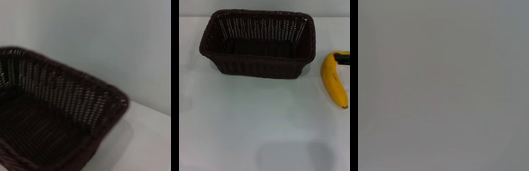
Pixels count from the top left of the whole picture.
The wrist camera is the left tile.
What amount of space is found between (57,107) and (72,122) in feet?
0.14

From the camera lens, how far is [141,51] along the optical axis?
440 millimetres

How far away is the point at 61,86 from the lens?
41.4 centimetres

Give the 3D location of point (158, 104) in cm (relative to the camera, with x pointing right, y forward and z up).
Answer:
(16.0, 48.0, -4.1)

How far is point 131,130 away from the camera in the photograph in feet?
1.39

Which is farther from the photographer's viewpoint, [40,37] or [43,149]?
[40,37]

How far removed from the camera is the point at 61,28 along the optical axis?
490 mm

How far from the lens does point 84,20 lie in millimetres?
452

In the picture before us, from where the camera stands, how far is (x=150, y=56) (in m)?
0.43

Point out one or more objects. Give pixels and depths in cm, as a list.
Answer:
- plain grey wall (107, 39): 46.1 cm

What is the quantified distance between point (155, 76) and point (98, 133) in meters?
0.23

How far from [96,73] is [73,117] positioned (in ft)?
0.47

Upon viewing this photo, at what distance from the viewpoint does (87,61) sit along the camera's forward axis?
1.685ft

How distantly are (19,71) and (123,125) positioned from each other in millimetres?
246

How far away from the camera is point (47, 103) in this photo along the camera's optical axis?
0.46 m

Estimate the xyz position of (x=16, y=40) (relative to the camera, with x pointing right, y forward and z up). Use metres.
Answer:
(-0.189, 0.588, 0.122)
